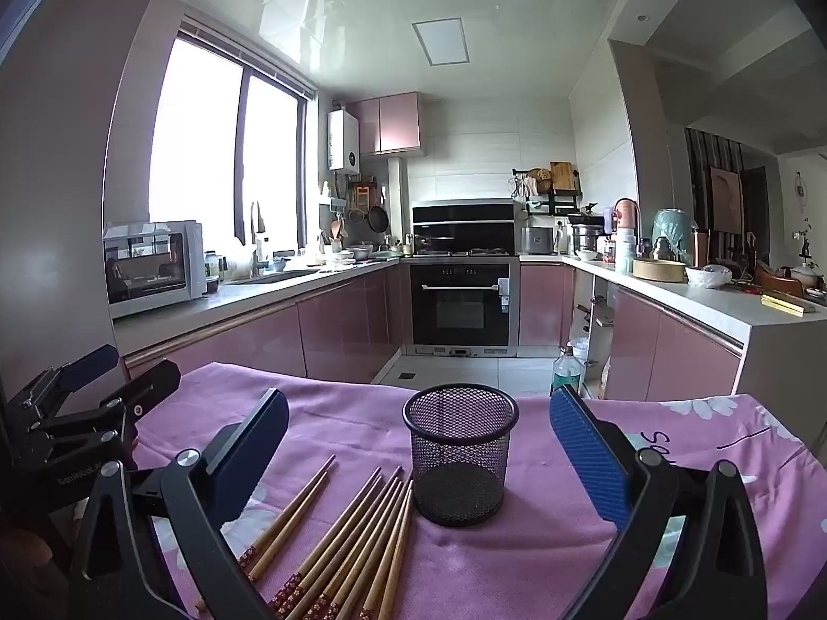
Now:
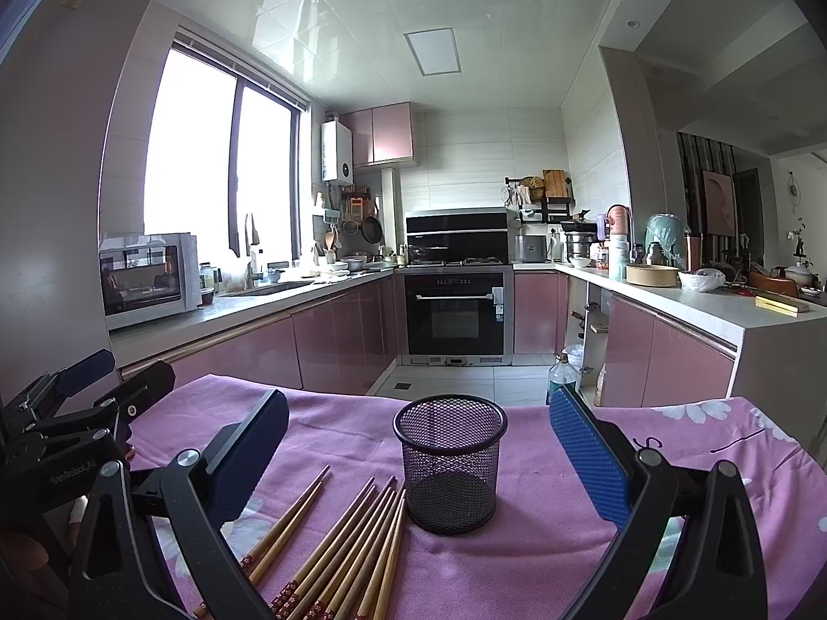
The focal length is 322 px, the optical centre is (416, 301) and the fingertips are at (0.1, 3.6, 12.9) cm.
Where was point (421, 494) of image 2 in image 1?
[428, 485]
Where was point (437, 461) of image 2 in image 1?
[447, 451]
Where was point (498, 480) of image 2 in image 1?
[507, 471]
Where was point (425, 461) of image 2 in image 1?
[434, 451]
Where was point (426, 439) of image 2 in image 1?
[435, 429]
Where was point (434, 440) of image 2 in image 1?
[443, 430]
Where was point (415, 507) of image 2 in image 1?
[422, 498]
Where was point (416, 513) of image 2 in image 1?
[423, 504]
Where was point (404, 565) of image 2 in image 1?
[411, 557]
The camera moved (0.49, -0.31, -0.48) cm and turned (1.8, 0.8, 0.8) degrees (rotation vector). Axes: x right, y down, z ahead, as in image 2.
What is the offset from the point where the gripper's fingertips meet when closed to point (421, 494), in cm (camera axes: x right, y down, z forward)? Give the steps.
Match in image 1: (428, 485)
Lens distortion: too large to triangulate
Depth by eye ≈ 21.3 cm
Right of the camera ≈ 0.3 cm
Down from the camera ≈ 14.7 cm
Offset = (right, down, depth) - fingertips = (0.3, 14.7, 21.3) - (0.1, 3.6, 12.9) = (0.2, 11.1, 8.4) cm
Is that point where the fingertips would close? no
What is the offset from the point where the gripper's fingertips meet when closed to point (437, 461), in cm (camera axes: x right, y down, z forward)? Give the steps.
Match in image 1: (447, 451)
Lens distortion: small
Corrected for the turn = (447, 451) rotated by (-1.8, -0.8, -0.8) degrees = (445, 463)
Shift in x = 445 - 437 = 8 px, too small to triangulate
Depth by eye ≈ 19.6 cm
Right of the camera ≈ 1.4 cm
Down from the camera ≈ 10.7 cm
Offset = (right, down, depth) - fingertips = (1.4, 10.7, 19.6) - (0.1, 3.6, 12.9) = (1.3, 7.1, 6.7) cm
Is that point where the fingertips would close? no
